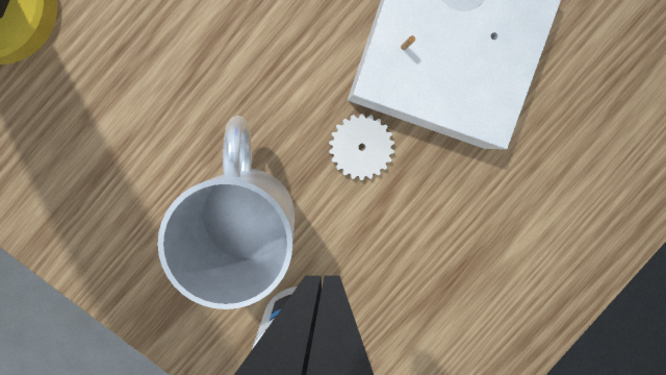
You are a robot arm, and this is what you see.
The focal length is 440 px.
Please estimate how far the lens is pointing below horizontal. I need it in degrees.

83

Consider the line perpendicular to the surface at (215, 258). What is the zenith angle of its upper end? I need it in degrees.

90

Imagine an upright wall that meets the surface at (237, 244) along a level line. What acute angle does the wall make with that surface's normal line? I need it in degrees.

0

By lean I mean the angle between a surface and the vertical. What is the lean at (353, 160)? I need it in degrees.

90

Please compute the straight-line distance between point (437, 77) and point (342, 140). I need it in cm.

8.2

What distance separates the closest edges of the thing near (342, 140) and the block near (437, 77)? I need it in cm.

0.5

